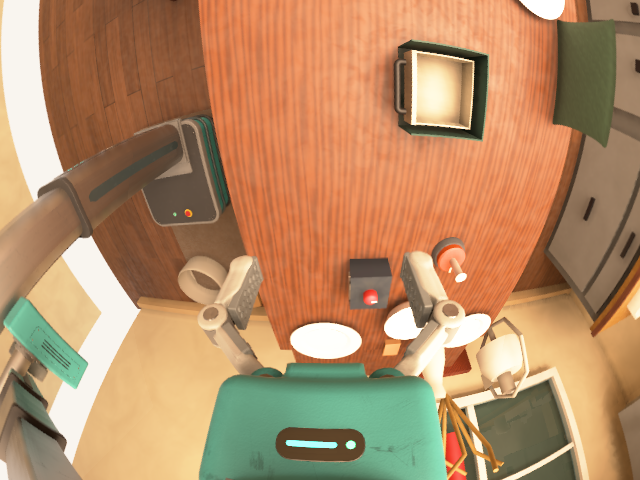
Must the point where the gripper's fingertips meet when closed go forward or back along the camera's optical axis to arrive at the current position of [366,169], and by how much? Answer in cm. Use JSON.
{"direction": "forward", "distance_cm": 36.9}

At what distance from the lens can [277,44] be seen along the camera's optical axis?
34.7 centimetres

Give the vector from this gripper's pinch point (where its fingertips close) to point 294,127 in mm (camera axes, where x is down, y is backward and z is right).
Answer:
(-231, -325, -55)

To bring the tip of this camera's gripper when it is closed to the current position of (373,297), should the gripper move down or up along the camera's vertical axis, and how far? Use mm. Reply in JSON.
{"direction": "down", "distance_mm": 127}

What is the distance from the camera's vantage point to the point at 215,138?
1134 mm

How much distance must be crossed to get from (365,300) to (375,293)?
0.03 metres

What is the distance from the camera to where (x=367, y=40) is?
0.34 metres

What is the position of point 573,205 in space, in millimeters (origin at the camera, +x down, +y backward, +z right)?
(-263, -1152, 1929)

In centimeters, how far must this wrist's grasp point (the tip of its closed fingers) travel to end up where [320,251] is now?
50.0

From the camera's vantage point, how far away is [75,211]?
45.7cm

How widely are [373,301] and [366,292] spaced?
0.093 feet

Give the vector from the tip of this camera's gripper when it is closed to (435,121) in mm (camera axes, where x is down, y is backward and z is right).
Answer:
(-235, -273, 212)

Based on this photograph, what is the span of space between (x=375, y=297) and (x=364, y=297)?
0.089ft

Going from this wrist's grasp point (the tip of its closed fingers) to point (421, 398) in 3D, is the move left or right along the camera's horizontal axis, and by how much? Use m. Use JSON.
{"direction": "right", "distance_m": 0.019}

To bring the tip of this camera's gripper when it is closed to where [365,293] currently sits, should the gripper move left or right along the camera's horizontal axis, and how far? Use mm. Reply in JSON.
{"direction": "right", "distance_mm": 107}

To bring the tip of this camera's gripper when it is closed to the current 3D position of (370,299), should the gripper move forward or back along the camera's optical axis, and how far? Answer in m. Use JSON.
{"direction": "forward", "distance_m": 0.459}

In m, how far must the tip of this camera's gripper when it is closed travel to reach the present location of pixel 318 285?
0.58

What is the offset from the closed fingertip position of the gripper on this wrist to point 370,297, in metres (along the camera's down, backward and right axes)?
(0.127, -0.458, 0.117)

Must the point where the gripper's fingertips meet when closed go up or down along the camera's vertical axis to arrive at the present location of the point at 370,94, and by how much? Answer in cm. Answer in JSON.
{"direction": "up", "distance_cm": 28.3}

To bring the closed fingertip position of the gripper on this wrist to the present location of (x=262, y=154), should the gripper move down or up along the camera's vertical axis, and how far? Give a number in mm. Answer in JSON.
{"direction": "up", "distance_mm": 189}
